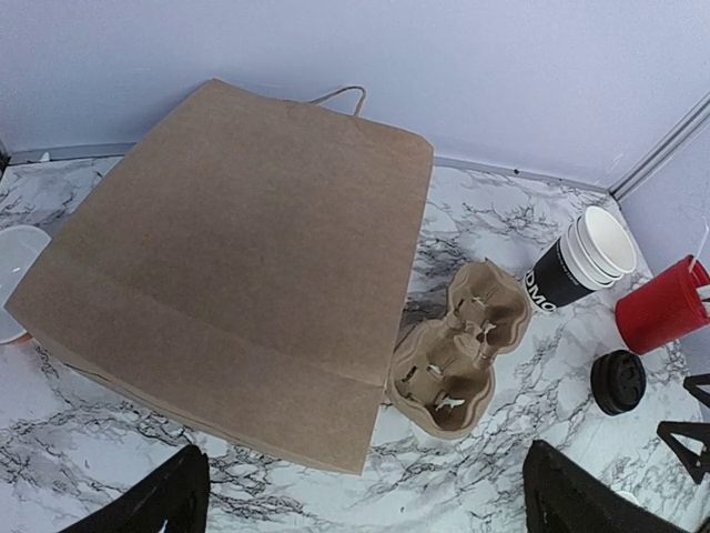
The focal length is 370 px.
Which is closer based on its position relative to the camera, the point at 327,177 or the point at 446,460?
the point at 327,177

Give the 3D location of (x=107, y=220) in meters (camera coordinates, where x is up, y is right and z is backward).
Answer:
(0.039, -0.188, -0.231)

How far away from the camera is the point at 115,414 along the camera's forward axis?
26.5cm

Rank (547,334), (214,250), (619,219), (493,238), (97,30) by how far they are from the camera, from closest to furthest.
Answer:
(214,250)
(97,30)
(547,334)
(493,238)
(619,219)

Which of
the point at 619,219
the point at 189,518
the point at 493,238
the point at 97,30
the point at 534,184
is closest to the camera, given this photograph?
the point at 189,518

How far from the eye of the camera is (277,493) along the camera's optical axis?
0.28m

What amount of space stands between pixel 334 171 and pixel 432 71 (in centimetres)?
22.9

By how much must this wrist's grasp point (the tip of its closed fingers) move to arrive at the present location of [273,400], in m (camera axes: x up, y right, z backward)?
(-0.022, -0.053, -0.116)

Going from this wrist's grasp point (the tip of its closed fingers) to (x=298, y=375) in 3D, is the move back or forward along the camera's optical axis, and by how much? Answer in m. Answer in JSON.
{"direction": "forward", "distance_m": 0.128}

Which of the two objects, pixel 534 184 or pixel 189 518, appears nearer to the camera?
pixel 189 518

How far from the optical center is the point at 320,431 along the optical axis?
0.21m

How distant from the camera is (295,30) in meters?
0.34

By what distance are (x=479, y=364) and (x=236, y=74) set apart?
413 mm

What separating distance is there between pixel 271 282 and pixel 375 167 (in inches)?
5.84

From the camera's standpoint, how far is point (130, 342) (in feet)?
0.64

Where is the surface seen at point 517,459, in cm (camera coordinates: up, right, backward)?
(-20.3, 17.1, -35.4)

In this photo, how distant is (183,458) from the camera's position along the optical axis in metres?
0.08

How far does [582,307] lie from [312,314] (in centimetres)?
44.8

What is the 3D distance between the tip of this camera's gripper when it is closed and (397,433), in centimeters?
26.4

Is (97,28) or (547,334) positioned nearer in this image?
(97,28)

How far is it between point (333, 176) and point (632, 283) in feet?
1.99

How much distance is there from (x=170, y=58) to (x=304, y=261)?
0.29 m

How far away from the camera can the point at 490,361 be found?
35.6cm

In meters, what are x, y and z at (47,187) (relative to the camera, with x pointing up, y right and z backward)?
(0.105, -0.381, -0.335)

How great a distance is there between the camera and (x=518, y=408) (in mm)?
386

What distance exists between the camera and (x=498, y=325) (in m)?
0.41

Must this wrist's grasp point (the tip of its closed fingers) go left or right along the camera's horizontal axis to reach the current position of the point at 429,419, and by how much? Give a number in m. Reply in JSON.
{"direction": "right", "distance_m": 0.058}
